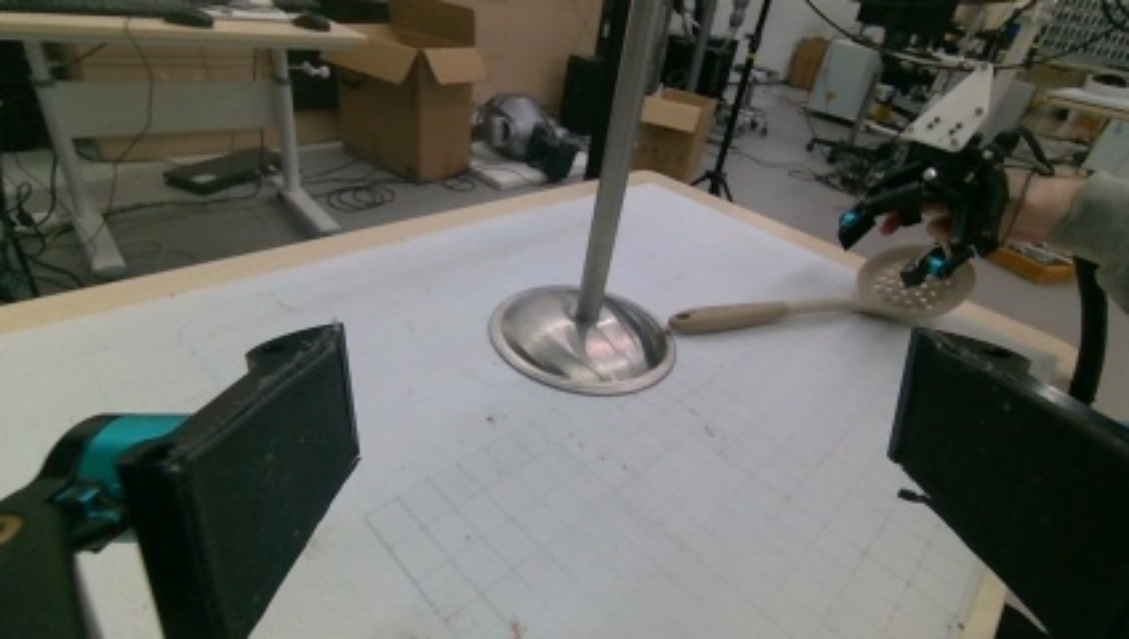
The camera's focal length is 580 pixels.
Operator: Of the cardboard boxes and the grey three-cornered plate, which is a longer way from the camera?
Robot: the cardboard boxes
